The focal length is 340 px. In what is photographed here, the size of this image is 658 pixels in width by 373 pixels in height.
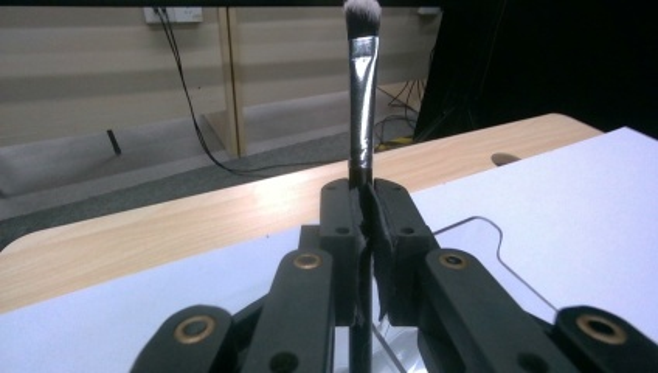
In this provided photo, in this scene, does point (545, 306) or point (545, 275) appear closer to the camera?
point (545, 306)

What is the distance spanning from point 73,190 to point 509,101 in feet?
5.71

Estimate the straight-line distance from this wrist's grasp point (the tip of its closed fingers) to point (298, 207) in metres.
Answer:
0.24

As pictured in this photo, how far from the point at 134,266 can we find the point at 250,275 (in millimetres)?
103

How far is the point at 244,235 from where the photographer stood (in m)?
0.31

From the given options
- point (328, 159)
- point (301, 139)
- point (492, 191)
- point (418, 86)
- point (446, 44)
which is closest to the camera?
point (492, 191)

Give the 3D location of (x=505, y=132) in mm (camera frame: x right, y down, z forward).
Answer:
(276, -84, 528)

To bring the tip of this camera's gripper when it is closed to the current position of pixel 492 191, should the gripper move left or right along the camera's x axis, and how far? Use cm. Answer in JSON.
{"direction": "right", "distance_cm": 16.7}

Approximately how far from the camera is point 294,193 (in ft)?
1.19

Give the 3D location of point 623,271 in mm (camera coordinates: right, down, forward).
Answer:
(254, 73, 289)

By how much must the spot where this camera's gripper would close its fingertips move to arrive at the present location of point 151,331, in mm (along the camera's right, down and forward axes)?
(-122, 84, 96)

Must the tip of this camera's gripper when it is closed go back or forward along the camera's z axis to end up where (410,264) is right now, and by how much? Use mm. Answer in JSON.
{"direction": "back", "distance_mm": 37}

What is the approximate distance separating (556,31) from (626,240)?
3.403ft

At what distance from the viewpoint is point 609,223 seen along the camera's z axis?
13.39 inches

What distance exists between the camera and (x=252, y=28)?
1.26 m

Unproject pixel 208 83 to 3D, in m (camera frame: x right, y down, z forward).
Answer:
(-0.462, -0.394, 1.281)

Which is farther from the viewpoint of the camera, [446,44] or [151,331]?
[446,44]

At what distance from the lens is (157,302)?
0.739 ft

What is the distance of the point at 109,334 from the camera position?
0.20 m

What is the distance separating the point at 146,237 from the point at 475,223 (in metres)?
0.30

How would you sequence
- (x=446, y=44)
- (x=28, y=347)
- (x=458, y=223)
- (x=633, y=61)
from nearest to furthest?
(x=28, y=347) < (x=458, y=223) < (x=633, y=61) < (x=446, y=44)

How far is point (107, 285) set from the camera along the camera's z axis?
0.758ft

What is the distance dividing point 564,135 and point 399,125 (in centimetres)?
151.1

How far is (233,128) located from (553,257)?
134.6 cm

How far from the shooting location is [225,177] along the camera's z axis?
1458 millimetres

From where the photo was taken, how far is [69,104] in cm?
108.2

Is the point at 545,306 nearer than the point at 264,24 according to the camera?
Yes
